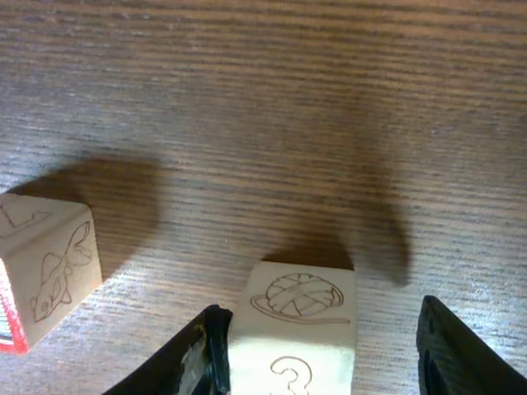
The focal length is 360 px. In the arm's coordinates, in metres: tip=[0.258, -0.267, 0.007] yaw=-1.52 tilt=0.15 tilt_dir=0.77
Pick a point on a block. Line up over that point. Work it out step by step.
Block: at (30, 259)
Going straight down, the gripper lands at: (309, 324)
Gap right in the picture ≈ -0.070 m
Gap up in the picture ≈ 0.020 m
Picture right, in the arm's axes = (cos(yaw), sin(yaw)) = (cos(-1.52), sin(-1.52)) = (0.051, -0.999)
Picture up, in the arm's axes = (-sin(yaw), cos(yaw)) = (0.999, 0.051)
Move = gap right × picture right + gap up × picture up = -0.070 × (0.051, -0.999) + 0.020 × (0.999, 0.051) = (0.016, 0.071) m
New position = tip + move = (0.258, -0.267) + (0.016, 0.071) = (0.274, -0.196) m
Distance to move = √(0.016² + 0.071²) = 0.073 m
Lined up before the move (within 0.02 m)? 0.073 ≥ 0.02, so no
